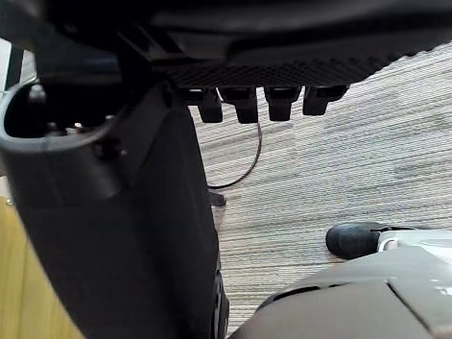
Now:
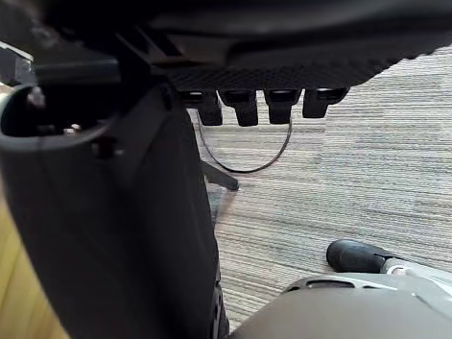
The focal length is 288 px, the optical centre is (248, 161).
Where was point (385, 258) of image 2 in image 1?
[380, 232]
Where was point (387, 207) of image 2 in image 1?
[370, 182]
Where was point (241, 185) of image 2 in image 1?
[227, 199]
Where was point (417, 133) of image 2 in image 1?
[378, 104]
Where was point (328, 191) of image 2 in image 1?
[311, 182]
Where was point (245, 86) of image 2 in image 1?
on the gripper
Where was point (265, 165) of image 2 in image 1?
[245, 173]
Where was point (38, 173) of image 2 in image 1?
on the gripper
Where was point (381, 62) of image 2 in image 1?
on the gripper
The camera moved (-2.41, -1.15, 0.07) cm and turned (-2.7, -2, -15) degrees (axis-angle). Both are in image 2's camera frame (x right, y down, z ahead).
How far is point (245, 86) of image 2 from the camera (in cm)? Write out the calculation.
In image 1: it moves with the camera, so can't triangulate
Depth by eye ≈ 7.2 cm
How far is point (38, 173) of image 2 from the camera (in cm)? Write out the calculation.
In image 1: it moves with the camera, so can't triangulate
Depth by eye ≈ 4.0 cm
